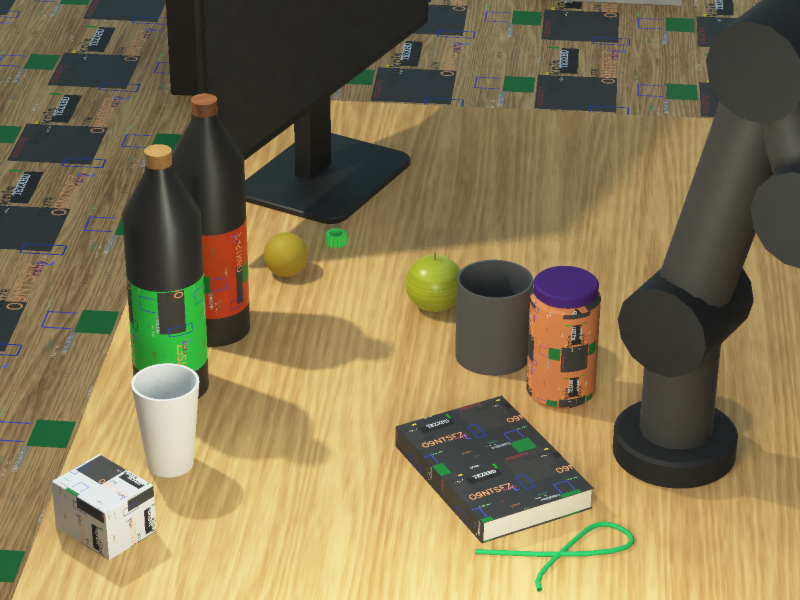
Distance of the monitor seen at (294, 83) from the lens in cm? Answer in a sentence.
=> From the viewpoint of this photo, the monitor seen at (294, 83) is 288 centimeters away.
Could you figure out which of the spot at (65, 247) and the jar seen at (563, 337) is farther away? Answer in a sentence.
=> Between the spot at (65, 247) and the jar seen at (563, 337), the one lying at greater depth is the spot at (65, 247).
Would you say the cup seen at (167, 417) lies more than 100 centimeters from where the camera is? (Y/N)
=> Y.
